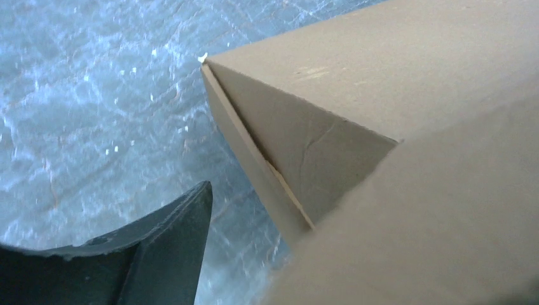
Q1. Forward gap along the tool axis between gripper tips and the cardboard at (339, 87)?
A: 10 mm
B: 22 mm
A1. A: 10 mm

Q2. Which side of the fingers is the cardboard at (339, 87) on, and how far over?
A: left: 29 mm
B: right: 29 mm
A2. B: right: 29 mm

